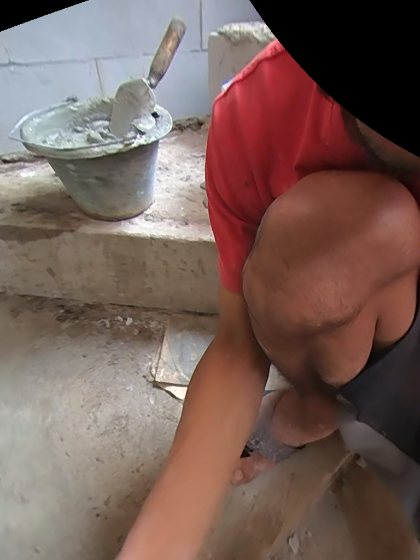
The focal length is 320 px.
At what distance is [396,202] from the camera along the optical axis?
7.45 inches

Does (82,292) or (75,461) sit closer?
(75,461)

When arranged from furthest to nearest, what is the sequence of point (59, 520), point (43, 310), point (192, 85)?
point (192, 85), point (43, 310), point (59, 520)

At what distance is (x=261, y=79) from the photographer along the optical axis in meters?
0.261

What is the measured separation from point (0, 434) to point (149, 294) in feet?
1.179

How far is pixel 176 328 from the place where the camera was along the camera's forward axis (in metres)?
0.677

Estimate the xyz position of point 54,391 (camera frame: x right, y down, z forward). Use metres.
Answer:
(-0.298, 0.215, 0.613)

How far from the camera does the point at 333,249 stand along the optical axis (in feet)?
0.636

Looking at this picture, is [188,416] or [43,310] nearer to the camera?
[188,416]

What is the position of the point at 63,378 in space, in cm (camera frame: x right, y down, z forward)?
(-29.1, 19.5, 63.3)

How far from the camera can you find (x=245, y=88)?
0.272 meters

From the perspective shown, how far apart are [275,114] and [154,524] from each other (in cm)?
37.3

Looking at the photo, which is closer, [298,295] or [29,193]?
[298,295]

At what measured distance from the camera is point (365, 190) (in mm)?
195

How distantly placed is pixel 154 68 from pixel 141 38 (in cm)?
38.2

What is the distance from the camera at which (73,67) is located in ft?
2.884

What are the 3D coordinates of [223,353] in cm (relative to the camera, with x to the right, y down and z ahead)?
(1.7, 9.1, 39.7)

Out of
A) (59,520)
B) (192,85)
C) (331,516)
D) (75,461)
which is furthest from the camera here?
(192,85)

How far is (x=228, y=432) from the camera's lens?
367 mm

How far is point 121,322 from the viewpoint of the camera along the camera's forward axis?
2.427ft

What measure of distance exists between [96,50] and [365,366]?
1.014m

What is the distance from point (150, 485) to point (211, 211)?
0.430 meters

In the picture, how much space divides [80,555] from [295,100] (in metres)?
0.594
